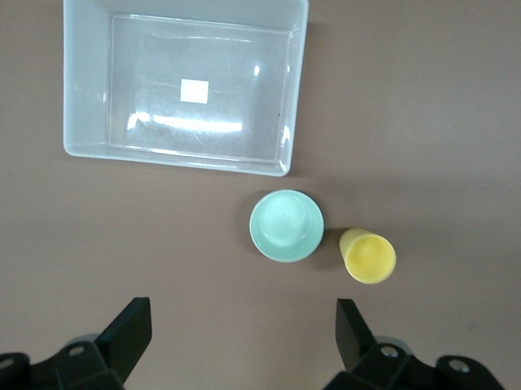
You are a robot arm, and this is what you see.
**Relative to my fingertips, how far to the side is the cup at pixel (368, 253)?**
Looks like 7.2 inches right.

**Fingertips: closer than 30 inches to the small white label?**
Yes

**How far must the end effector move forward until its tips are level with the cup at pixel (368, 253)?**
13.9 inches forward.

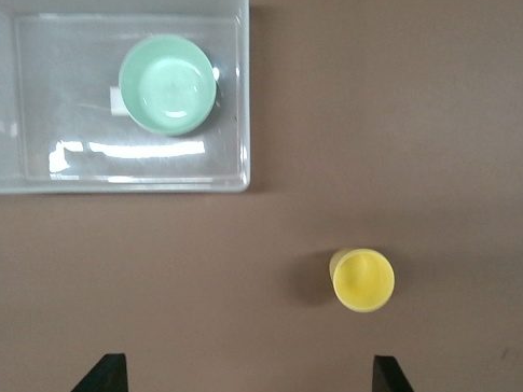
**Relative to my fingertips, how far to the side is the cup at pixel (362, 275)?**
Looks like 5.0 inches right.

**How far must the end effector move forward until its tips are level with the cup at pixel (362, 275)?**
15.6 inches forward.

